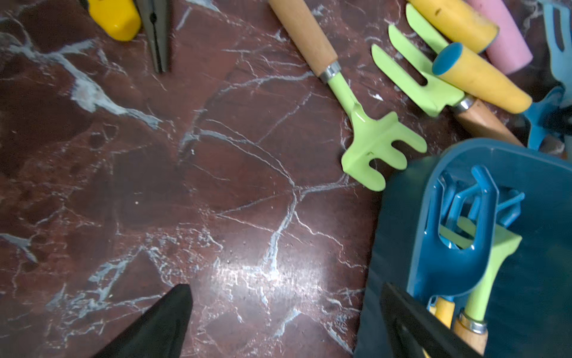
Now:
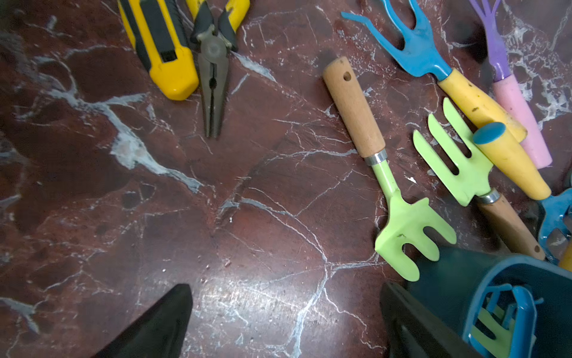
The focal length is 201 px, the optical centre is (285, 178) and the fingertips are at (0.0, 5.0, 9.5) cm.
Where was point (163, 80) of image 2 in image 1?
[102, 17]
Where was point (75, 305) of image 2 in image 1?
[63, 237]
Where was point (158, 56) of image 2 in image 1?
out of view
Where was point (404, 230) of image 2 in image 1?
[372, 148]
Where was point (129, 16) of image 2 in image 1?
out of view
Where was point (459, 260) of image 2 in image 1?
[428, 164]
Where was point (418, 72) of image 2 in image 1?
out of view
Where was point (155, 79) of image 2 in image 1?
[95, 17]
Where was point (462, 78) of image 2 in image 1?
out of view
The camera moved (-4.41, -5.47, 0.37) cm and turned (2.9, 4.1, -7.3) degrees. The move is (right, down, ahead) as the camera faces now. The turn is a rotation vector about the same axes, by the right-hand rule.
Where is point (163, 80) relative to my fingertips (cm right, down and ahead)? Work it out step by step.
Same point in image 1: (102, 17)
Lens distortion: small
Corrected for the turn = (102, 17) rotated by (-2.9, -4.1, 7.3) degrees = (105, 0)
Shift in y = 0 - 80 = -80 px
Pixels from centre = 0 - 178 = -178 px
Depth = (focal length * move down - pixels from centre * move ahead) / shift = (201 * (-5.47) - (-178) * 0.37) / (-80) = (-1099.47 - (-65.86)) / (-80) = -1033.61 / (-80) = 12.9 cm
Right of the camera: about -7.9 cm
Down from the camera: about -5.9 cm
Offset = (right, down, depth) - fingertips = (-7.9, -5.9, 12.9) - (0.0, 5.0, 9.5) = (-7.9, -10.9, 3.4) cm
Would closing now pinch that exact spot? no
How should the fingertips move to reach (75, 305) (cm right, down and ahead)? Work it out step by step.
Same point in image 1: (63, 237)
Lens distortion: small
Corrected for the turn = (63, 237) rotated by (-2.9, -4.1, 7.3) degrees = (18, 221)
Shift in y = 221 - 305 = -84 px
Pixels from centre = 221 - 178 = 43 px
Depth = (focal length * move down - pixels from centre * move ahead) / shift = (201 * (-5.47) - 43 * 0.37) / (-84) = (-1099.47 - 15.91) / (-84) = -1115.38 / (-84) = 13.3 cm
Right of the camera: about -14.0 cm
Down from the camera: about 7.9 cm
Offset = (right, down, depth) - fingertips = (-14.0, 7.9, 13.3) - (0.0, 5.0, 9.5) = (-14.0, 2.9, 3.8) cm
Would closing now pinch that exact spot? no
